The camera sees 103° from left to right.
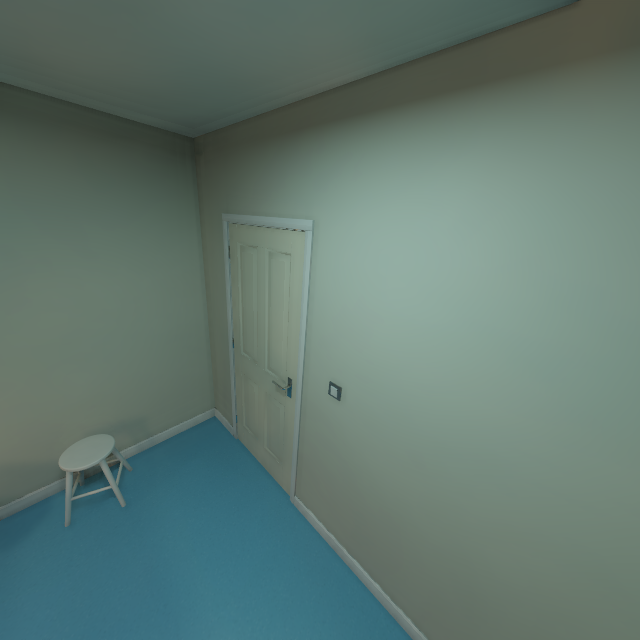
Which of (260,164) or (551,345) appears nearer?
(551,345)

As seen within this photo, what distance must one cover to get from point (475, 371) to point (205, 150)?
6.967ft

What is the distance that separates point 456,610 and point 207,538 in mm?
1492

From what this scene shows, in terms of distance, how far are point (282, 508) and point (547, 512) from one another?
170.1cm

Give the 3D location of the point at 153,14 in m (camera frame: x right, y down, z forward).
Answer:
(-0.473, -0.869, 0.713)

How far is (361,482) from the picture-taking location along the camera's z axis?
1.384 metres

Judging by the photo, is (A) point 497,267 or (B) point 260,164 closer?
(A) point 497,267

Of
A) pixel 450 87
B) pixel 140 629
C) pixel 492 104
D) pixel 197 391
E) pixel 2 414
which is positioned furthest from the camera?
pixel 197 391

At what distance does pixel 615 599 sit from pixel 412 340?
0.935m

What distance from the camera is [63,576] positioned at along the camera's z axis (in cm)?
146.2

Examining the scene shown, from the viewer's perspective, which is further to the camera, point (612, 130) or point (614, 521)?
point (614, 521)

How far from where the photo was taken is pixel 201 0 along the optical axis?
0.653 meters

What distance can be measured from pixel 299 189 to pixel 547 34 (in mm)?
916

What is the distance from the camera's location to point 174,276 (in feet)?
6.674

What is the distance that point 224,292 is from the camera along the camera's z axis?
2.019 metres

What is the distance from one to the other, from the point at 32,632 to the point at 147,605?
1.678 feet

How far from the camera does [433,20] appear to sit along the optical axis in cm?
65.1

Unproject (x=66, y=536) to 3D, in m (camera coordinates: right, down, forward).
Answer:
(-1.655, 1.413, 1.638)

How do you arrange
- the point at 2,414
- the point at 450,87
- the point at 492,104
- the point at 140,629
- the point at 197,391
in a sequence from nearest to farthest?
1. the point at 492,104
2. the point at 450,87
3. the point at 140,629
4. the point at 2,414
5. the point at 197,391

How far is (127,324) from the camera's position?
1.896m

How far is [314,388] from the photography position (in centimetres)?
149.3

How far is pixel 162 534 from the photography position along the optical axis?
169.1 centimetres

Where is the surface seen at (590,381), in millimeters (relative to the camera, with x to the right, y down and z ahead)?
(734, 167, 681)
